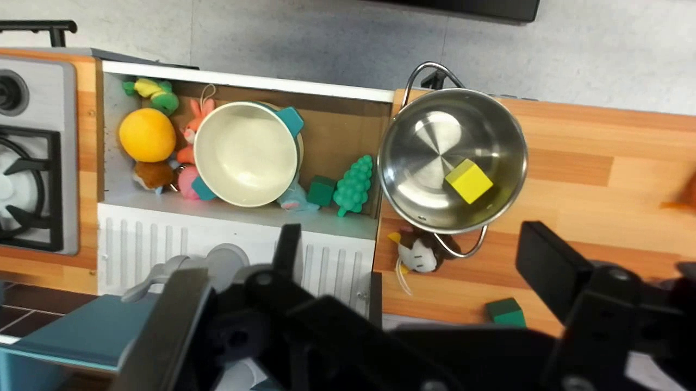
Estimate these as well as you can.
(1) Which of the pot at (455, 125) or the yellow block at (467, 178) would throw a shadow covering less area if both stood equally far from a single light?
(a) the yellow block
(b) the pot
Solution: a
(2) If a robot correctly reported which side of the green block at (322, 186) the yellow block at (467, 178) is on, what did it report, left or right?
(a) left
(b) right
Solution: b
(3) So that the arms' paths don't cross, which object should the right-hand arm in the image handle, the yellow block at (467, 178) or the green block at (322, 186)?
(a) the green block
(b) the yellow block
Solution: b
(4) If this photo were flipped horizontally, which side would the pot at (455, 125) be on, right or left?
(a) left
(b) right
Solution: a
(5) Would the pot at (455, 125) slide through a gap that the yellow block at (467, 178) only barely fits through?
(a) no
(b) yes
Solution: a
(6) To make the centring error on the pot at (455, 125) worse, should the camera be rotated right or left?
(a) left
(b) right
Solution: a
